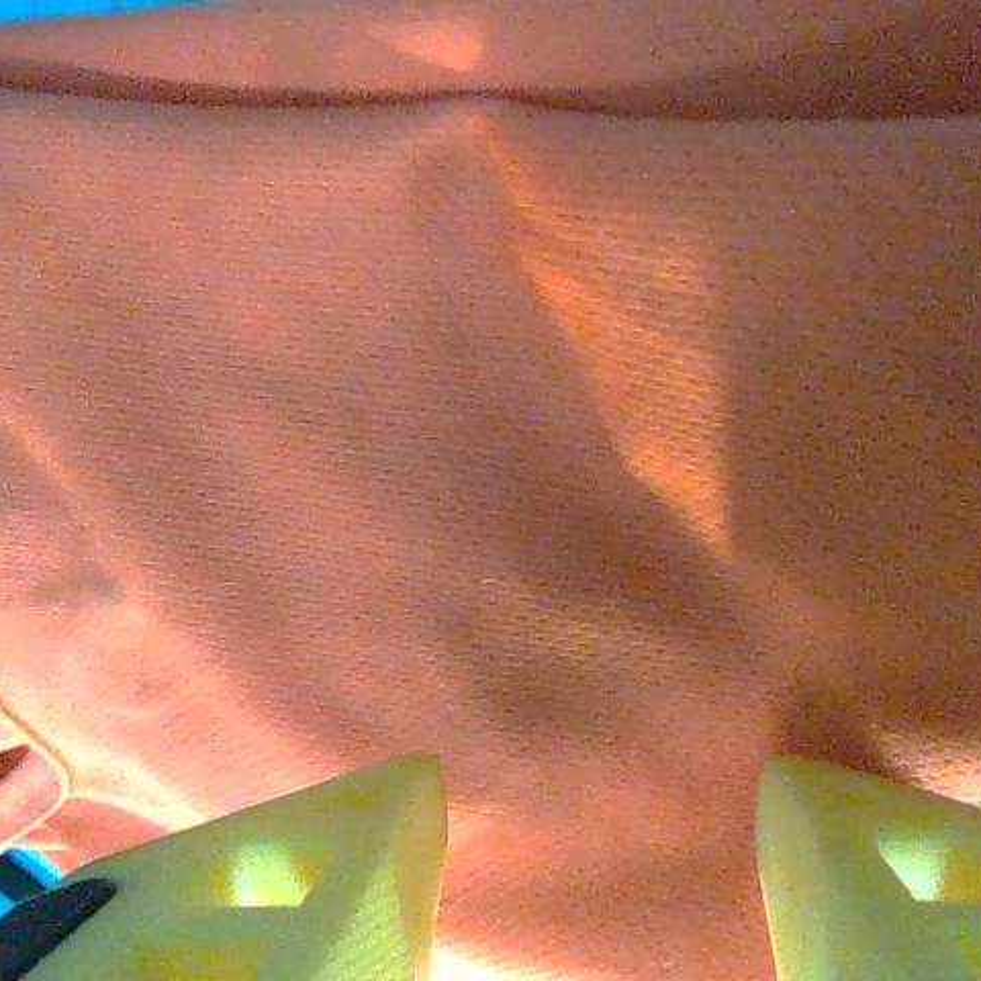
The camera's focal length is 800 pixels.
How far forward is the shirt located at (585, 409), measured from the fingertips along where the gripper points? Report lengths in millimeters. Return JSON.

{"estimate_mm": 20}

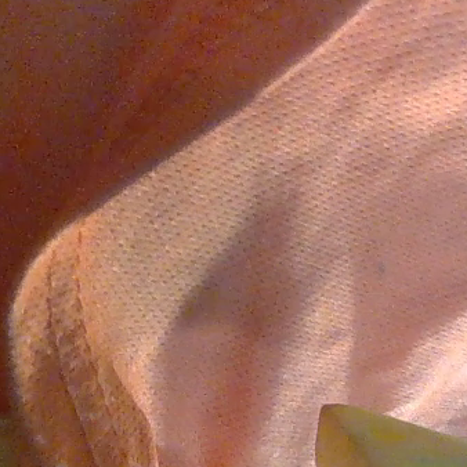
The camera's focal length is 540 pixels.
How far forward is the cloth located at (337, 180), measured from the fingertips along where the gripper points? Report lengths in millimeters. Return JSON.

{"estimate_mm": 22}

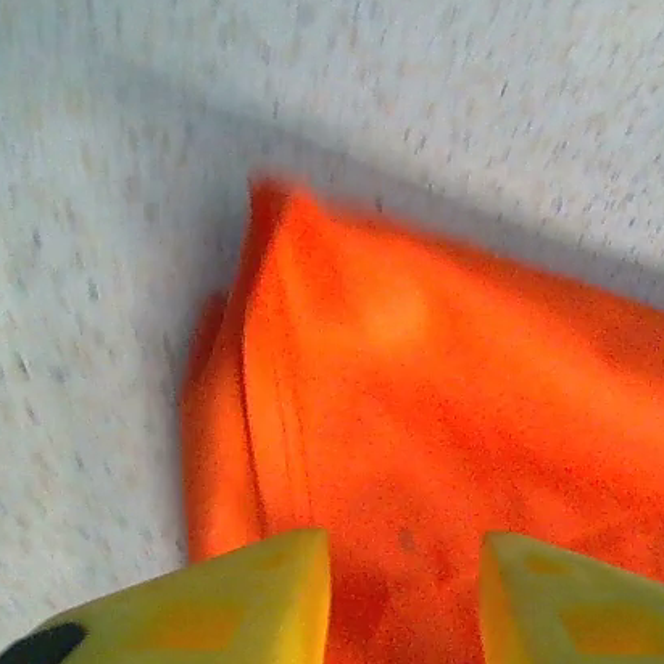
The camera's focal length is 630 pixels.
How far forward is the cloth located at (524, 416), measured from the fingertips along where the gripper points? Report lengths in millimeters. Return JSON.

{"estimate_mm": 140}

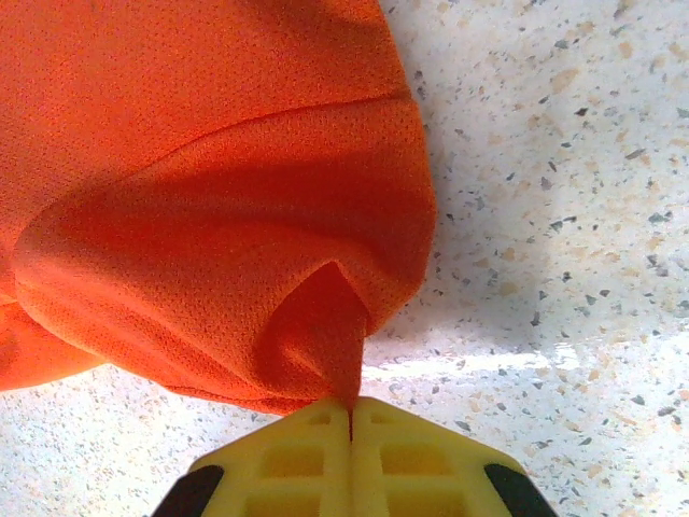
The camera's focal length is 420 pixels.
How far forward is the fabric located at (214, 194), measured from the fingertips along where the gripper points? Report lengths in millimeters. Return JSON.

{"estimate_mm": 45}

